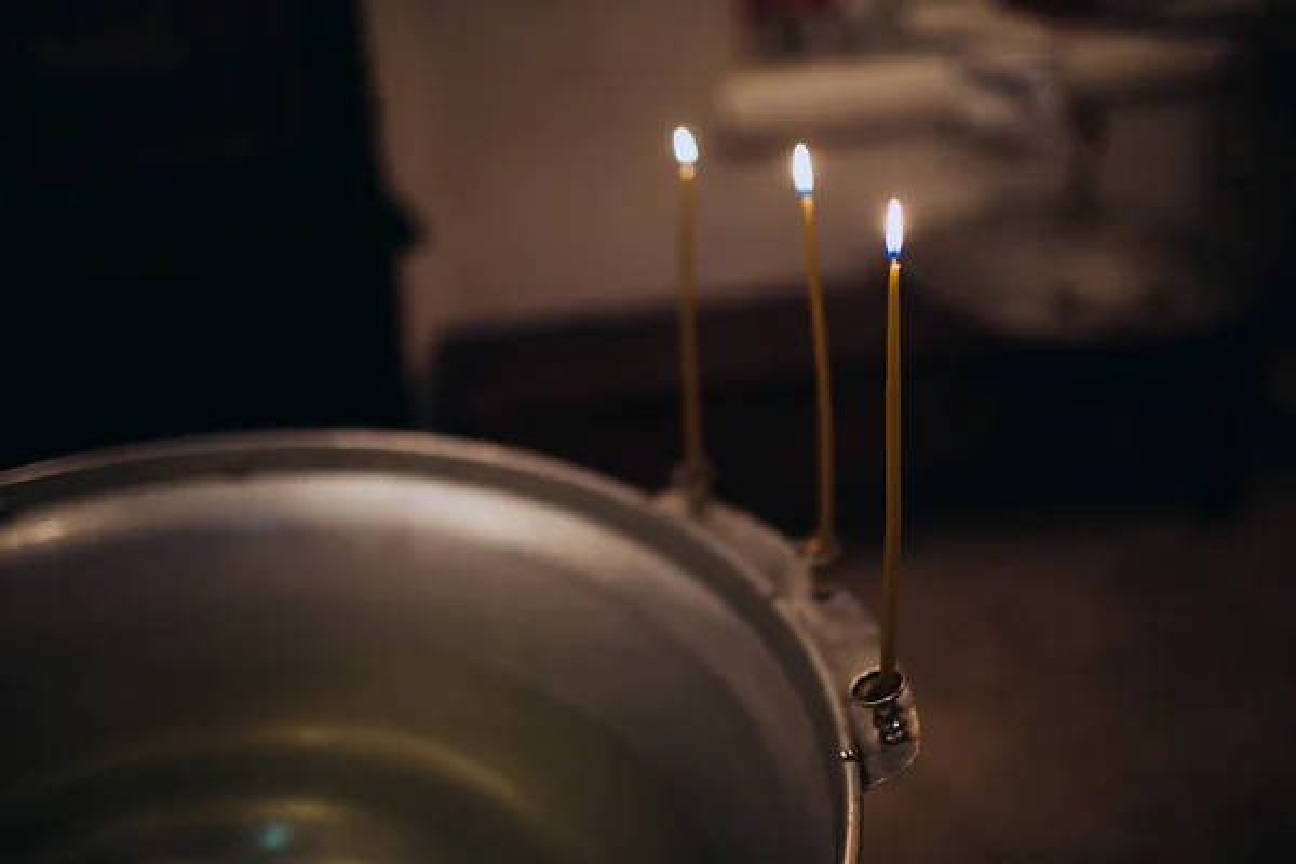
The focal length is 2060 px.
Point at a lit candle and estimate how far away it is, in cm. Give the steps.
Position in the image: (891, 450)
Endpoints: (886, 692), (895, 199)
Span in the image = sqrt((895 - 886)**2 + (692 - 199)**2) = 493 px
Actual span ~ 18.5 cm
Depth = focal length * actual span / span in the image = 2060 * 18.5 / 493 = 77.3 cm
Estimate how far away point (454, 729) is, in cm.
84.0
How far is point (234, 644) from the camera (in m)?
0.858
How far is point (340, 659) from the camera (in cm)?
85.7
